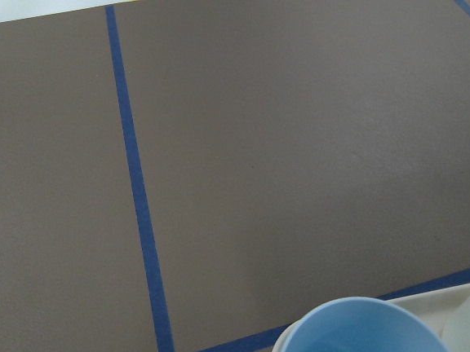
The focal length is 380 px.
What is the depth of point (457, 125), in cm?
34.1
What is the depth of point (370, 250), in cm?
27.5
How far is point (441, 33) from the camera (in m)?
0.412
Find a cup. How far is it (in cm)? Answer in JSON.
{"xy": [354, 344], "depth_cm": 20.5}
